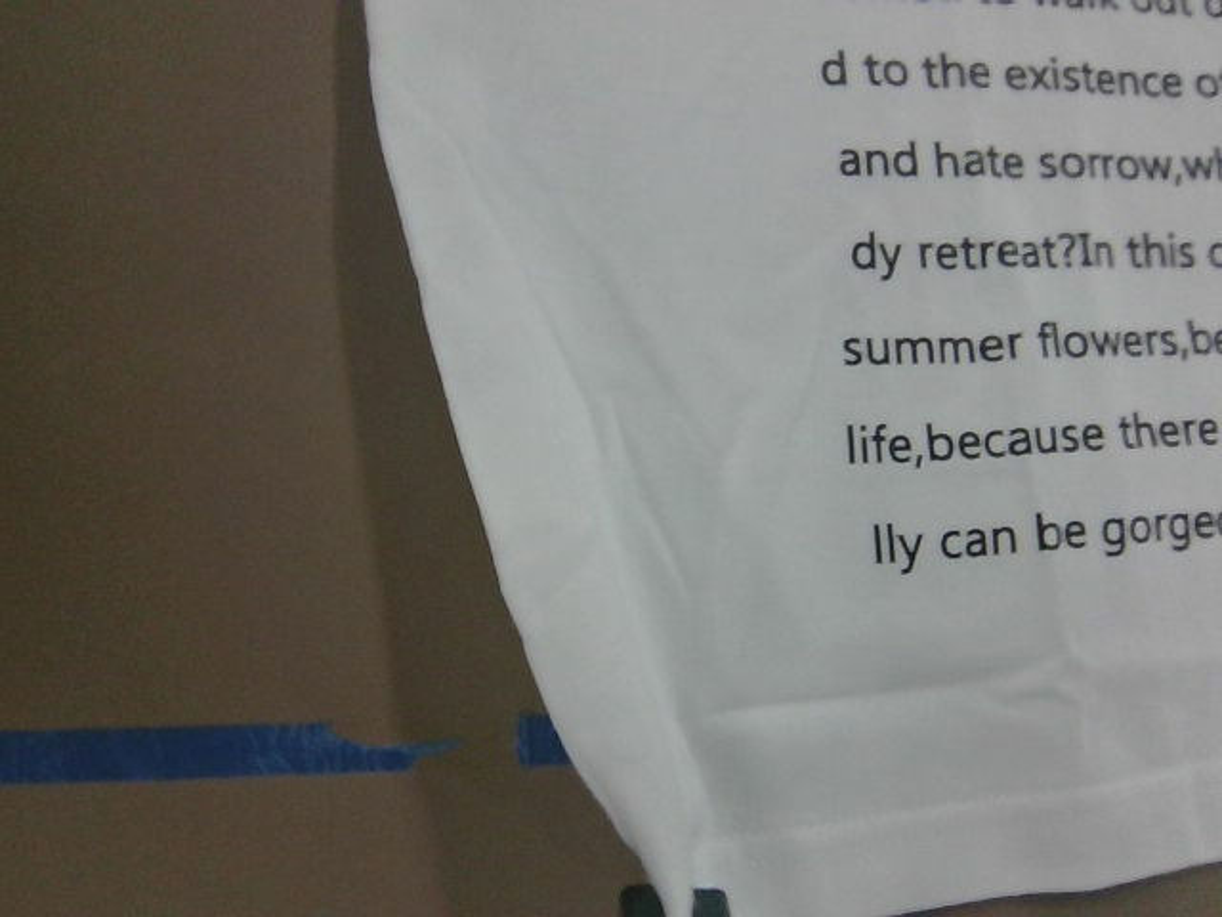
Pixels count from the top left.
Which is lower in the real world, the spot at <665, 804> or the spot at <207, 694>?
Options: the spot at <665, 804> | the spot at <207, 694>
the spot at <207, 694>

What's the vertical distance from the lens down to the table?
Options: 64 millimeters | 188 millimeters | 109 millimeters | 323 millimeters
188 millimeters

